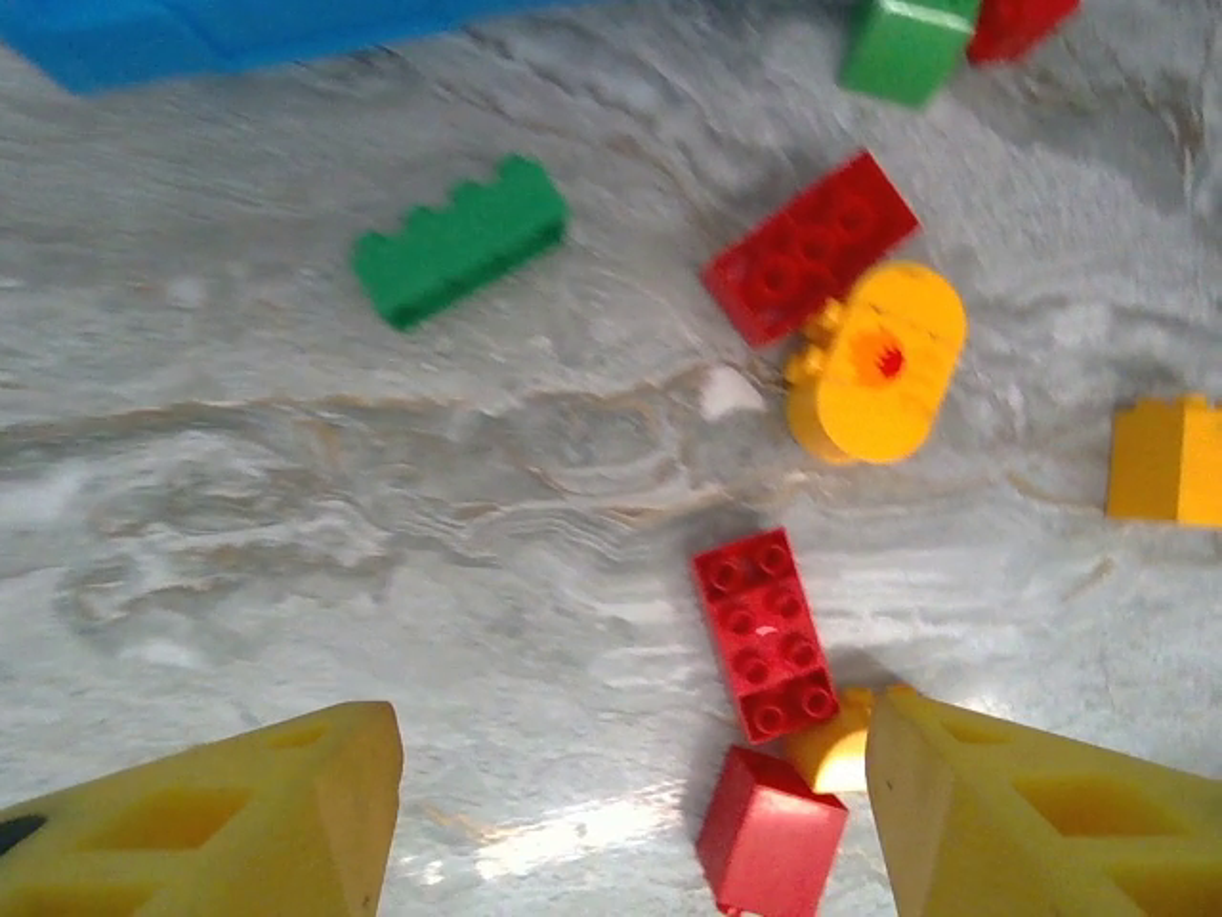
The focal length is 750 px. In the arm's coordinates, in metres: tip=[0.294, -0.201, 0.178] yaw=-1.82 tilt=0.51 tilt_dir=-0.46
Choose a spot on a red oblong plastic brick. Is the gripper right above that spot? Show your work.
Red oblong plastic brick: pixel (804, 256)
Spot straight below the gripper: (576, 589)
Gap right in the image ≈ 0.072 m
Gap up in the image ≈ 0.107 m
Image right, in the arm's axes = (cos(yaw), sin(yaw)) = (cos(-1.82), sin(-1.82)) = (-0.247, -0.969)
Image up, in the arm's axes = (-sin(yaw), cos(yaw)) = (0.969, -0.247)
Move = gap right × image right + gap up × image up = 0.072 × (-0.247, -0.969) + 0.107 × (0.969, -0.247) = (0.086, -0.096) m
Goal = tip + move = (0.294, -0.201) + (0.086, -0.096) = (0.380, -0.297) m
Length of the move = √(0.086² + (-0.096)²) = 0.129 m
Lined up (within 0.02 m)? 0.129 ≥ 0.02, so no
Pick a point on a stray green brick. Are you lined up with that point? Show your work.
Stray green brick: pixel (451, 249)
Spot straight below the gripper: (576, 589)
Gap right in the image ≈ -0.037 m
Gap up in the image ≈ 0.102 m
Image right, in the arm's axes = (cos(yaw), sin(yaw)) = (cos(-1.82), sin(-1.82)) = (-0.247, -0.969)
Image up, in the arm's axes = (-sin(yaw), cos(yaw)) = (0.969, -0.247)
Move = gap right × image right + gap up × image up = -0.037 × (-0.247, -0.969) + 0.102 × (0.969, -0.247) = (0.108, 0.011) m
Goal = tip + move = (0.294, -0.201) + (0.108, 0.011) = (0.402, -0.190) m
Length of the move = √(0.108² + 0.011²) = 0.109 m
Lined up (within 0.02 m)? 0.109 ≥ 0.02, so no
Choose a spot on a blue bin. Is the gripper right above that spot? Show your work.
Blue bin: pixel (96, 46)
Spot straight below the gripper: (576, 589)
Gap right in the image ≈ -0.127 m
Gap up in the image ≈ 0.147 m
Image right, in the arm's axes = (cos(yaw), sin(yaw)) = (cos(-1.82), sin(-1.82)) = (-0.247, -0.969)
Image up, in the arm's axes = (-sin(yaw), cos(yaw)) = (0.969, -0.247)
Move = gap right × image right + gap up × image up = -0.127 × (-0.247, -0.969) + 0.147 × (0.969, -0.247) = (0.174, 0.087) m
Goal = tip + move = (0.294, -0.201) + (0.174, 0.087) = (0.468, -0.114) m
Length of the move = √(0.174² + 0.087²) = 0.195 m
Lined up (within 0.02 m)? 0.195 ≥ 0.02, so no
